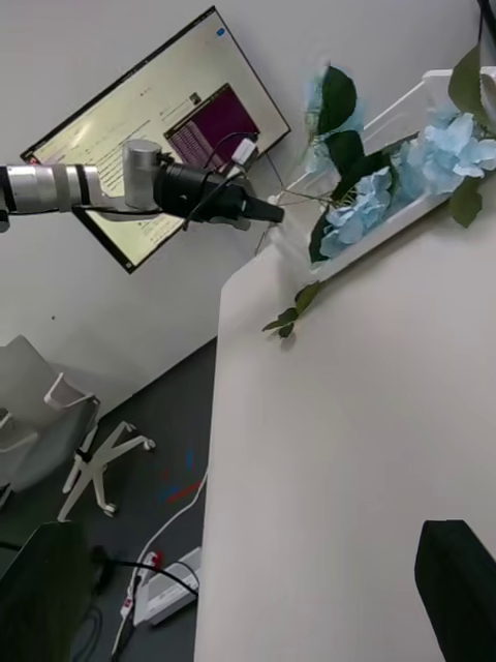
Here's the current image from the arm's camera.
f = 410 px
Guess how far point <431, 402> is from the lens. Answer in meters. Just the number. 0.374
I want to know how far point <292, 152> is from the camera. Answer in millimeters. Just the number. 2248
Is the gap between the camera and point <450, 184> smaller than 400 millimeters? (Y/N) N.
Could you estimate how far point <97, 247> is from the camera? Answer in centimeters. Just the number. 248.6
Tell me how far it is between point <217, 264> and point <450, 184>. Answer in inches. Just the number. 82.2
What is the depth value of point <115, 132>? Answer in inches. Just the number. 70.2
